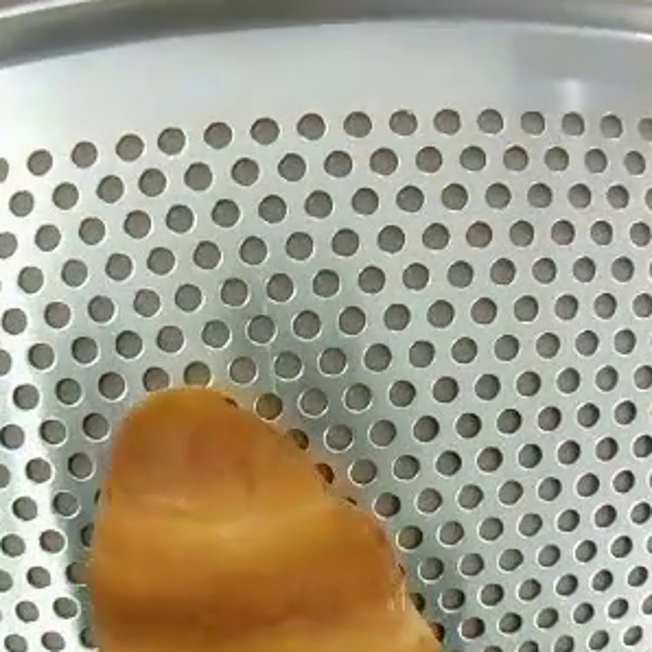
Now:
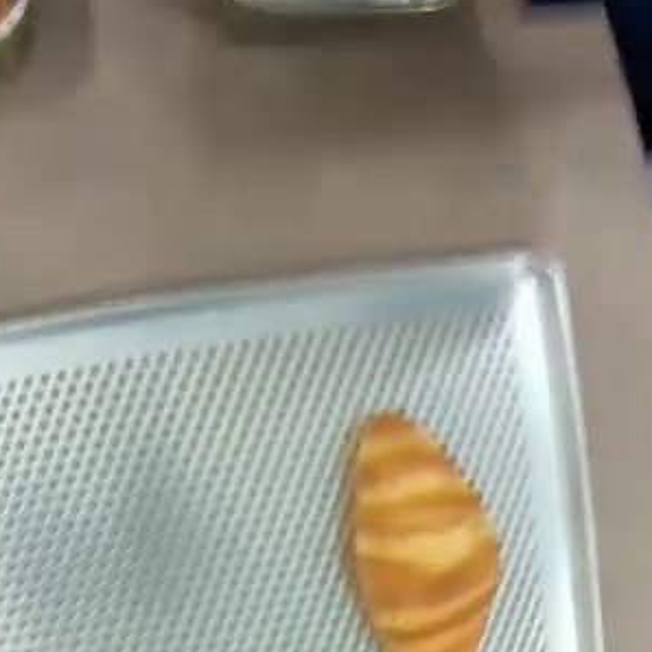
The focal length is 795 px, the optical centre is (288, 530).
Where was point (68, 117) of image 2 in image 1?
out of view
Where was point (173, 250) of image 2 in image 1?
out of view
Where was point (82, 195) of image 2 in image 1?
out of view
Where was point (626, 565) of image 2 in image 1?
out of view
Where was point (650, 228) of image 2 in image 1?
out of view
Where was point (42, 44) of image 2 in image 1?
out of view
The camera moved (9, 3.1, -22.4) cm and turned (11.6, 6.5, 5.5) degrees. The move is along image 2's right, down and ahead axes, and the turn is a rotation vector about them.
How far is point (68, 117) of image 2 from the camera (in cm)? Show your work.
Same point in image 1: out of view, so can't triangulate
Depth by eye ~ 34.8 cm
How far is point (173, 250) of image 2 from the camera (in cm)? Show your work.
Same point in image 1: out of view, so can't triangulate
Depth by eye ~ 36.6 cm
